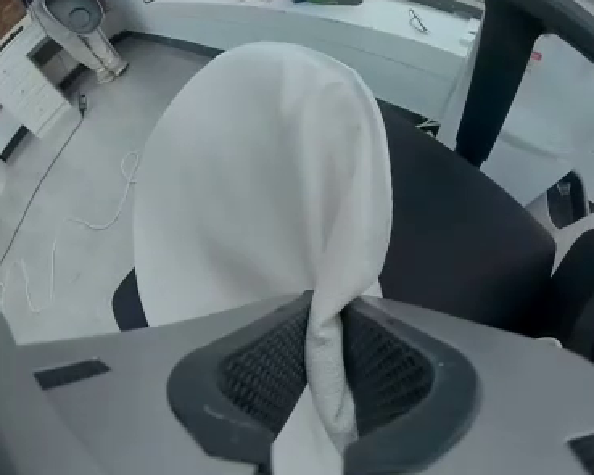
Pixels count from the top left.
What depth does the camera see the surface at 136,163 at? Round it. Use a full sentence. -> The estimated depth of the surface at 136,163 from the camera is 109 cm.
how far is the surface at 404,232 from the surface at 456,218 in real life
Round it. Use a full sentence. -> As the crow flies, the surface at 456,218 to the surface at 404,232 is 8 cm.
Between the surface at 404,232 and the surface at 192,18, which is nearer the lens? Use a full sentence. -> Of the surface at 192,18 and the surface at 404,232, the shallower in depth is the surface at 404,232.
Give me the depth of the surface at 385,12. Round it. Use a full sentence. -> Seen from the camera, the surface at 385,12 lies at a depth of 57 cm.
Work out whether the surface at 441,155 or the surface at 420,58 is the more distant one. Use a full sentence. -> Of the surface at 441,155 and the surface at 420,58, the one with the larger depth is the surface at 420,58.
distance from camera to the surface at 456,218? Round it. Use a full sentence. -> From where the picture was taken, the surface at 456,218 is about 28 cm away.
dist the surface at 192,18 to the surface at 385,12? Round it. Use a full sentence. -> The straight-line distance between the surface at 192,18 and the surface at 385,12 is 111 cm.
